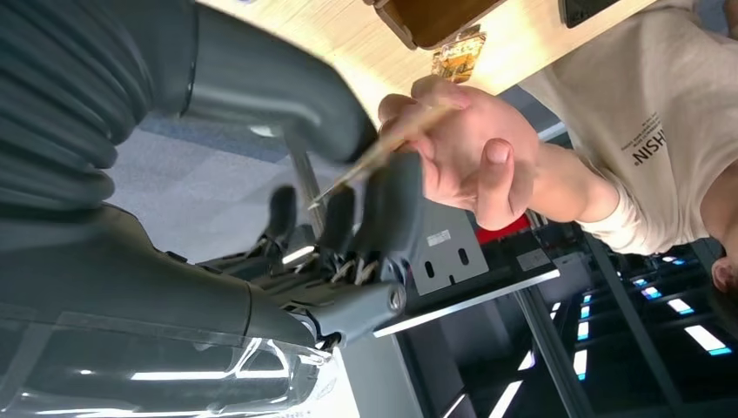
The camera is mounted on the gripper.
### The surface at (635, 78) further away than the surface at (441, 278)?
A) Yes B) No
B)

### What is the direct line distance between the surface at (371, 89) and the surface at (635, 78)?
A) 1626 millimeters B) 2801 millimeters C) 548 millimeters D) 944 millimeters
C)

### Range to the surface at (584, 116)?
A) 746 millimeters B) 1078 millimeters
A)

